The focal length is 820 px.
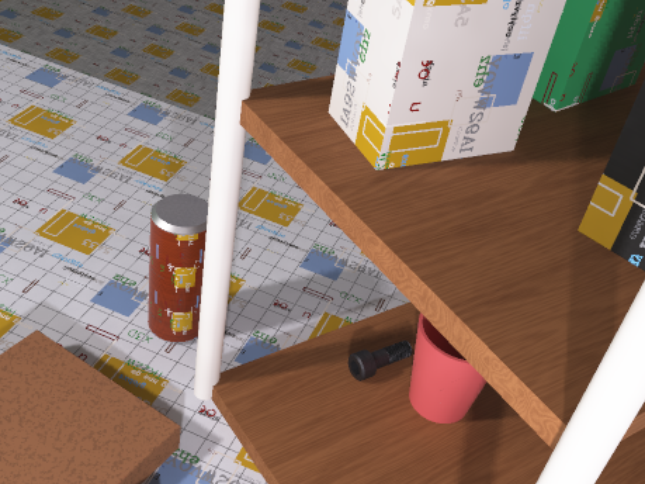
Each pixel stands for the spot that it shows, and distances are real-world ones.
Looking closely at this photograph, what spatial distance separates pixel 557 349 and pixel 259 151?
66.9cm

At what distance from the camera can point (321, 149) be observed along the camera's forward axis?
48.8cm

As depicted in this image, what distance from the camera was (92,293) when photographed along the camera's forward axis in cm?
77.5

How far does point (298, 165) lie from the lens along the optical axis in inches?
18.92

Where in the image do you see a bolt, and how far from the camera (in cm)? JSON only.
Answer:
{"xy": [377, 360], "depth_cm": 71.4}

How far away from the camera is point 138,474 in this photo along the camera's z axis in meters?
0.613

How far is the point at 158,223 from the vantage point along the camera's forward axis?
663 millimetres

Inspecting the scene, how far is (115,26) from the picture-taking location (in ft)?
9.085

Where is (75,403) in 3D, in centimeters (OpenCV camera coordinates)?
(-19.3, 12.5, 64.0)

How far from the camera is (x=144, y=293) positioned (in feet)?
2.578

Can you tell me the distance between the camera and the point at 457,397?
0.665 meters

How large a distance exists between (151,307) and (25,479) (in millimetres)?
190

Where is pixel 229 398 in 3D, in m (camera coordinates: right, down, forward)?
(-0.077, 0.130, 0.680)
